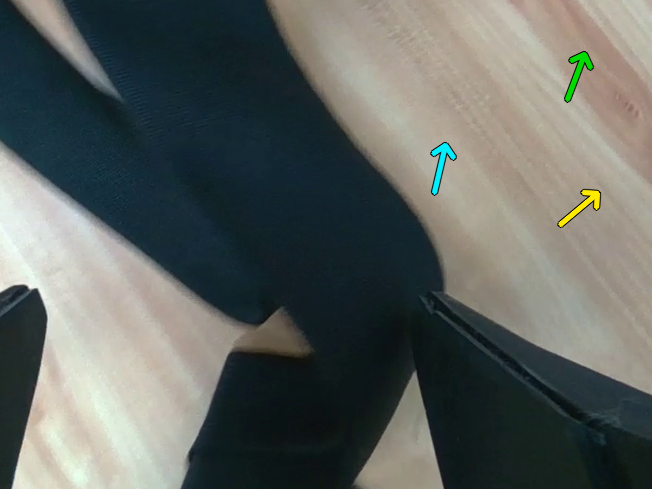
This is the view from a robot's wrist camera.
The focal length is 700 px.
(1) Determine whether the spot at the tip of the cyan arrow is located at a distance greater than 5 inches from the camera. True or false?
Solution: True
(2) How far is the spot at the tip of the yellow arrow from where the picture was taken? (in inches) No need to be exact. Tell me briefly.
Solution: Estimated at 8 inches.
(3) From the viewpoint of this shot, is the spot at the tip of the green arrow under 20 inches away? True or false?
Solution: True
